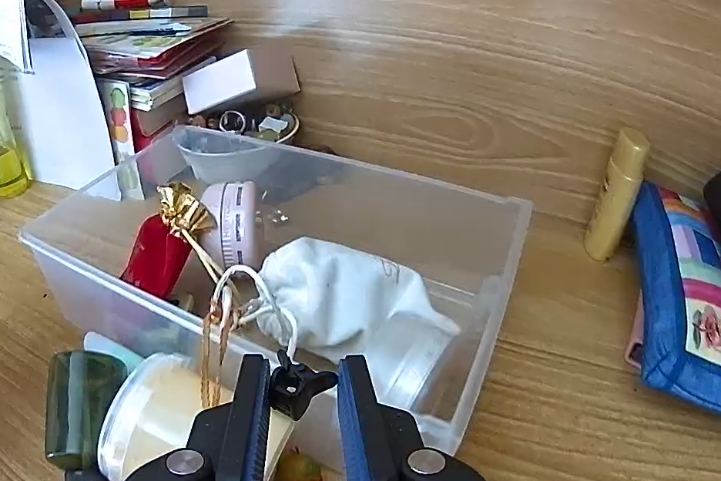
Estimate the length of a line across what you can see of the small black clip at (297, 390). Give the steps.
Actual size ~ 1.4 cm
Endpoints: (287, 413), (308, 367)
Apparent size = sqrt((308 - 287)**2 + (413 - 367)**2) = 51 px
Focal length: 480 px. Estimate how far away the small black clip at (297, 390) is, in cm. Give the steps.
Distance from the camera = focal length * actual size / apparent size = 480 * 1.4 / 51 = 13.2 cm
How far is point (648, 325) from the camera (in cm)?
20.9
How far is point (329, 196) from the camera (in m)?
0.318
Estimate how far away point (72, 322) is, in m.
0.290
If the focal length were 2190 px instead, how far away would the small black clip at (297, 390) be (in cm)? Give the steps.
Distance from the camera = focal length * actual size / apparent size = 2190 * 1.4 / 51 = 60.1 cm
